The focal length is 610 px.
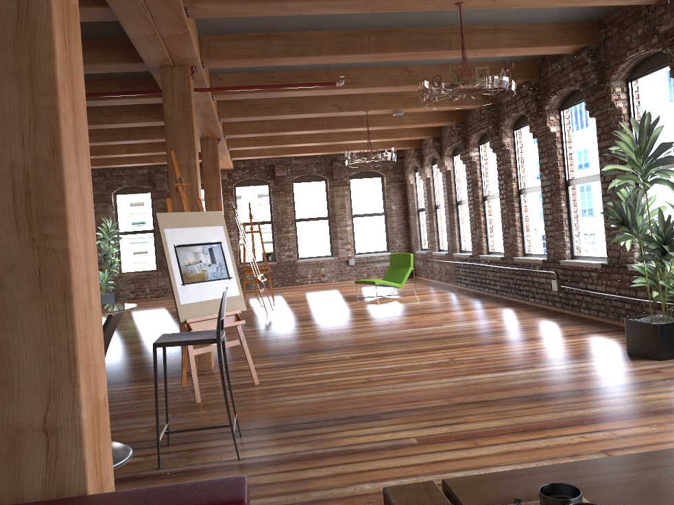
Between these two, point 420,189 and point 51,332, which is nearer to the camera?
point 51,332

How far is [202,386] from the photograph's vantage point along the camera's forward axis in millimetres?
5497

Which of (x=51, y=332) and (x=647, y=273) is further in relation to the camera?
(x=647, y=273)

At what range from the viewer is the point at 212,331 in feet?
12.7

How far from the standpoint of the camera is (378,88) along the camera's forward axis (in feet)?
25.8

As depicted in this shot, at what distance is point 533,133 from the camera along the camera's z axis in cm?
848

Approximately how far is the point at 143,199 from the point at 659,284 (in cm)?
1257

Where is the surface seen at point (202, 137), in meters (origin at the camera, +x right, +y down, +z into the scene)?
(-2.28, -1.95, 10.22)

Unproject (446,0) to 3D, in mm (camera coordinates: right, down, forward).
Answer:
(901, -2085, 4944)

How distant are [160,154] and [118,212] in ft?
8.98

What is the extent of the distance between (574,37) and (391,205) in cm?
934

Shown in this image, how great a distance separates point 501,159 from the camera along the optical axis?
31.7 ft

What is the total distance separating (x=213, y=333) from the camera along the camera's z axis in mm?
3801

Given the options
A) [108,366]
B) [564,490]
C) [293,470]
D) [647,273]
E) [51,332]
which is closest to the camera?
[564,490]

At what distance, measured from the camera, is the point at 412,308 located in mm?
9715

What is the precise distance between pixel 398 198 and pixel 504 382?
11.3 m

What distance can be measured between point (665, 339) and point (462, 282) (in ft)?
22.7

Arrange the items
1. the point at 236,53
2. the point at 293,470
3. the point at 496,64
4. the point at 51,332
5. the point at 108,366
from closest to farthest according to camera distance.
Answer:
the point at 51,332
the point at 293,470
the point at 496,64
the point at 236,53
the point at 108,366

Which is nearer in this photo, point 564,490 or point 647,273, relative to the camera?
point 564,490

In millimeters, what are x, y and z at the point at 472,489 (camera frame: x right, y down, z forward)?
(365, 637, 1660)

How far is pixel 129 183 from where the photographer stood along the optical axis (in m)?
14.9

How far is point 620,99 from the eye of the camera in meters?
6.55

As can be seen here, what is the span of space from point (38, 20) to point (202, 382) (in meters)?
4.38
